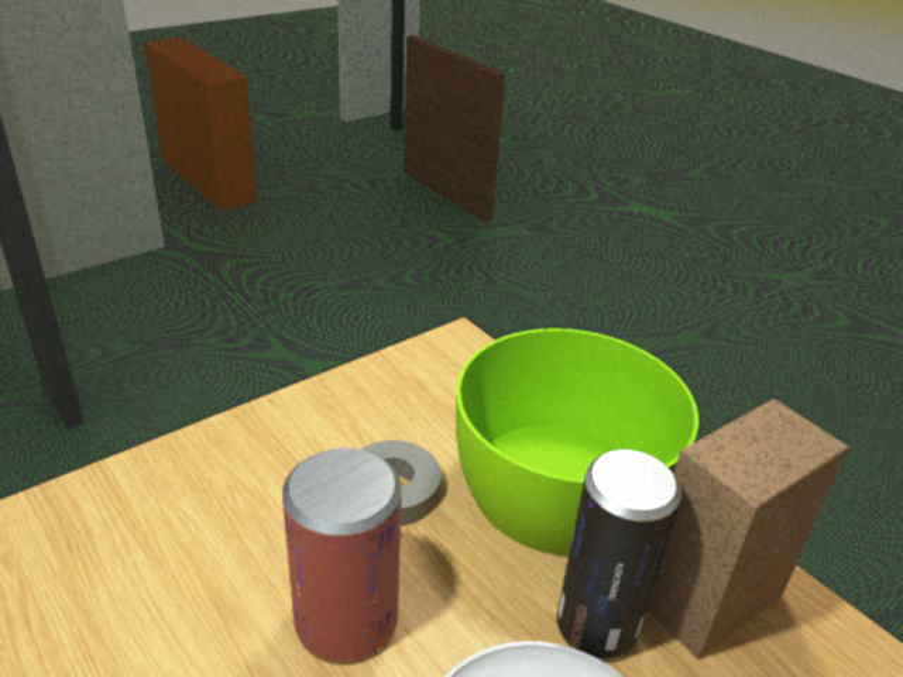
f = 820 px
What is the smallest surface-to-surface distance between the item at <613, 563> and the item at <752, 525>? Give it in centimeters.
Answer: 1
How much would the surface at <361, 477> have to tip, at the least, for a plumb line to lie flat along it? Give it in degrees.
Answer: 90
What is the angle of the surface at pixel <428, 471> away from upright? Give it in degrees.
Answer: 90
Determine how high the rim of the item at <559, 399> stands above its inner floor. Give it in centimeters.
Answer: 9
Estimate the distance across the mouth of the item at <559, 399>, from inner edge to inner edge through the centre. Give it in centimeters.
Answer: 17
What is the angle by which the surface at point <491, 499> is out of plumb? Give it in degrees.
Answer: 11
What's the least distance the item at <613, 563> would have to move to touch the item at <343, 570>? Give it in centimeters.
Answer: 10
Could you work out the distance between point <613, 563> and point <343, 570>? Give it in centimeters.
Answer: 15
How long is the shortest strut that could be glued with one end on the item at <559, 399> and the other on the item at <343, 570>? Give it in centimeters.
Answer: 8
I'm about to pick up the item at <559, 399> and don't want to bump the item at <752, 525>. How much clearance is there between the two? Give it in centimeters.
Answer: 2
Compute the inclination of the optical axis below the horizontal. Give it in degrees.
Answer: 35
